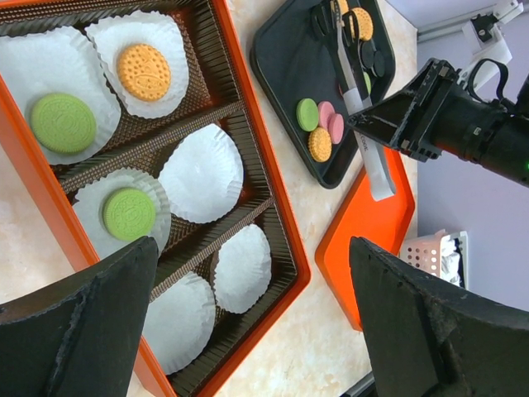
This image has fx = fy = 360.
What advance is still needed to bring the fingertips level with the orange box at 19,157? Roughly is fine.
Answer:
8 cm
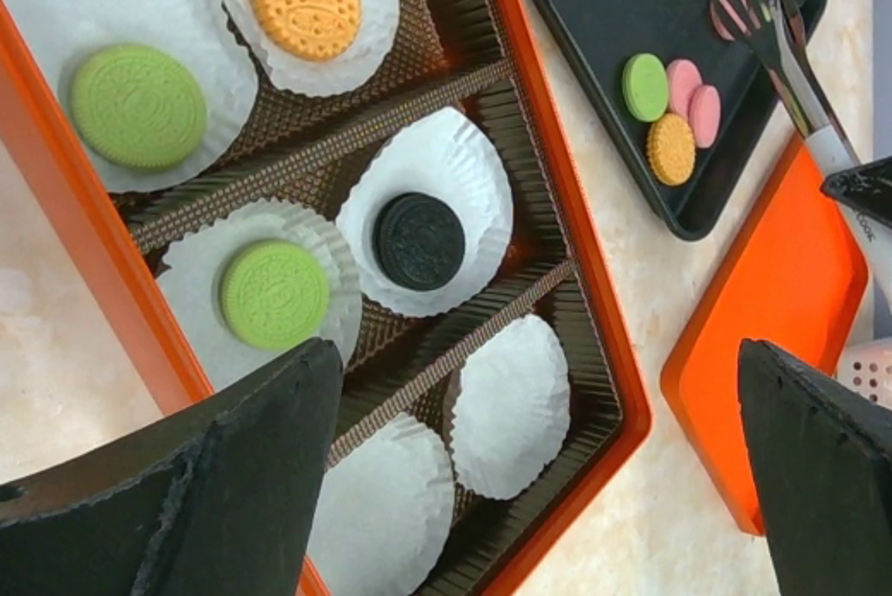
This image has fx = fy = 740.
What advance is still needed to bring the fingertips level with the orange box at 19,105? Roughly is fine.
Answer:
9 cm
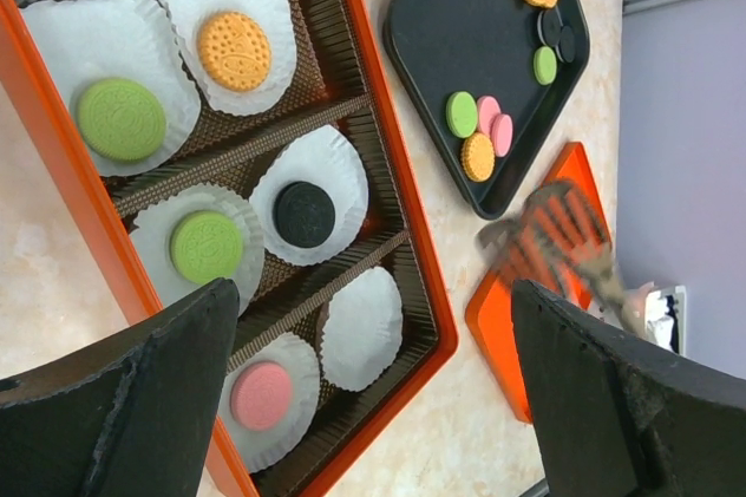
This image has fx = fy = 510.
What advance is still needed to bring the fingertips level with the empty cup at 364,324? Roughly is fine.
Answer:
11 cm
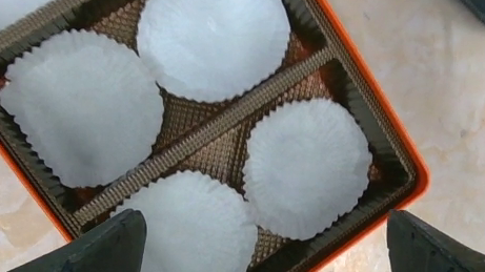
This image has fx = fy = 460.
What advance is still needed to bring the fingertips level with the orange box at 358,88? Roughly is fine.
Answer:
14 cm
